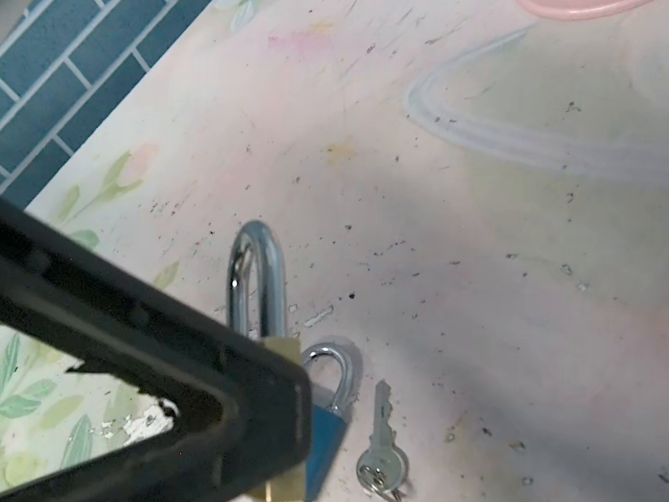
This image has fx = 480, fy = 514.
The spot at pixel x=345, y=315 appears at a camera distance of 0.23 m.
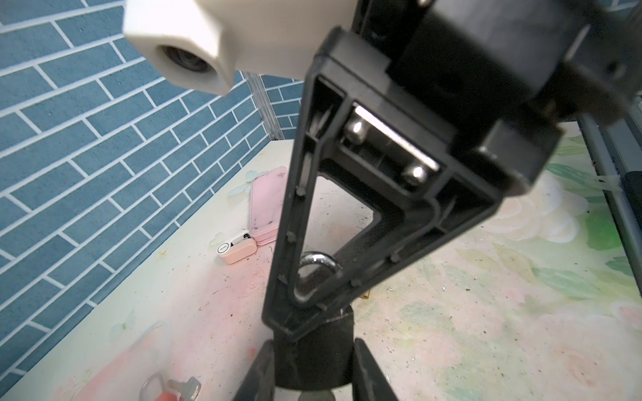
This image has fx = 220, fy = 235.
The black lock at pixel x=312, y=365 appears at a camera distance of 0.09 m.
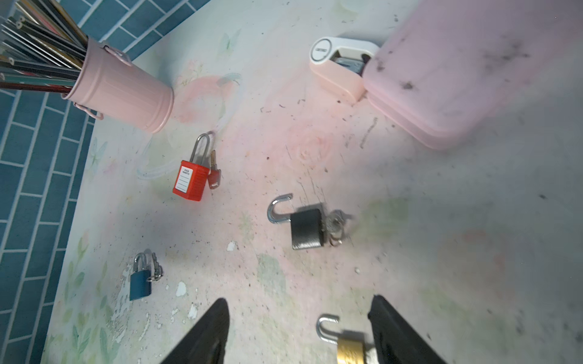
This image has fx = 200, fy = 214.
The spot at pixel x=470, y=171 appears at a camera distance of 0.14 m.
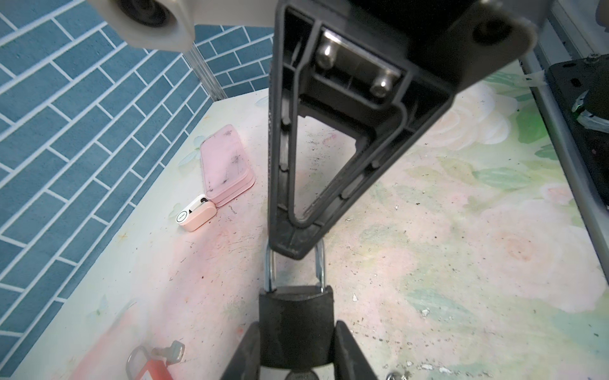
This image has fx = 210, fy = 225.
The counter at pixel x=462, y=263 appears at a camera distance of 0.20 m.
